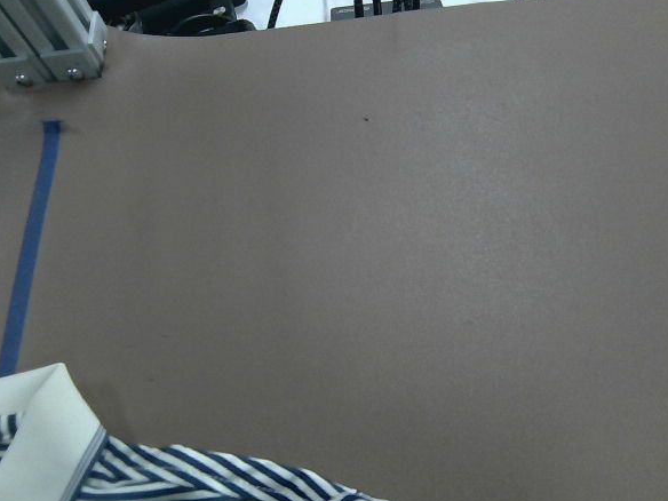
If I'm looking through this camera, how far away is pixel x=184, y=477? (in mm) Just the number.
221
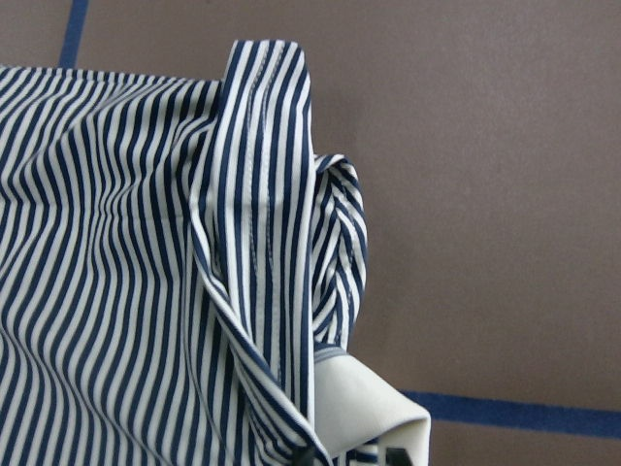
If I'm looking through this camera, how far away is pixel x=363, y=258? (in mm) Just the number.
191
